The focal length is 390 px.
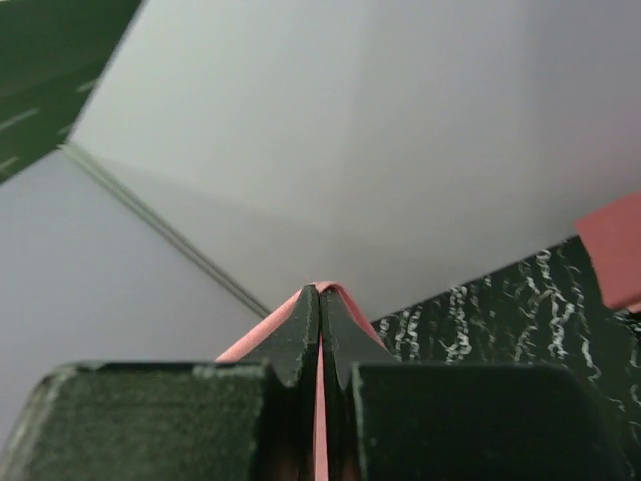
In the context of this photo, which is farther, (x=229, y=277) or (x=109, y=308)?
(x=229, y=277)

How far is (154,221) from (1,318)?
430mm

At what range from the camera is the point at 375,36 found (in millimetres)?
685

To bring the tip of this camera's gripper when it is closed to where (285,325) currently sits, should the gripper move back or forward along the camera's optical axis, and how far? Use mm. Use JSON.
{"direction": "back", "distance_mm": 45}

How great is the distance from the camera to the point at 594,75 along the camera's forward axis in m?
0.639

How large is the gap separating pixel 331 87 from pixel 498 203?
1.388ft

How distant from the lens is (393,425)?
38mm

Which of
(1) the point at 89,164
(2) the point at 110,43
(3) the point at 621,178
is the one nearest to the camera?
(3) the point at 621,178

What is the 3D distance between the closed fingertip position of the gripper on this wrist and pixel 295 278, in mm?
986

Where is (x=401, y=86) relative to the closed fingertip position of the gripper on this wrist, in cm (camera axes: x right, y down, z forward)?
(14.4, -31.3, 57.8)

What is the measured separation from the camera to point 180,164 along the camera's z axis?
0.973 meters

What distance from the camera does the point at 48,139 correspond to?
94.56 inches

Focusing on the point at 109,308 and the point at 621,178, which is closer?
the point at 621,178

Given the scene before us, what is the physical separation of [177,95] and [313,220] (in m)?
0.417

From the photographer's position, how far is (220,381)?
0.127ft

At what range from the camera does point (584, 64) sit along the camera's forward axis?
633mm

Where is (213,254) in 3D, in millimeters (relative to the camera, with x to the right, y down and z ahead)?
(-325, 27, 1149)

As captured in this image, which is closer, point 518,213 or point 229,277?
point 518,213

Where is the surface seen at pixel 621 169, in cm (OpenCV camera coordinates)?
(55.4, -14.0, 72.3)

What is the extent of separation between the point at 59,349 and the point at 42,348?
3.1 cm

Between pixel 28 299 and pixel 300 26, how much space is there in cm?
79.4

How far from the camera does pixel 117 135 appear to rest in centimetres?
96.8

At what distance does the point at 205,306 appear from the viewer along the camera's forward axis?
1115mm

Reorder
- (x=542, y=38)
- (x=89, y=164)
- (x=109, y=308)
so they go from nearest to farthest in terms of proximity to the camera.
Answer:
(x=542, y=38) → (x=109, y=308) → (x=89, y=164)

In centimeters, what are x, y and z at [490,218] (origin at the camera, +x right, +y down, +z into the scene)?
(36.3, -5.7, 85.6)

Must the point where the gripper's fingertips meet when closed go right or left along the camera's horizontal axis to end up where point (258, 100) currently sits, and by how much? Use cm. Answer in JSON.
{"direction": "left", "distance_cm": 13.5}

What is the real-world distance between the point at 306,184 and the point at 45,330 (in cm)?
64.7
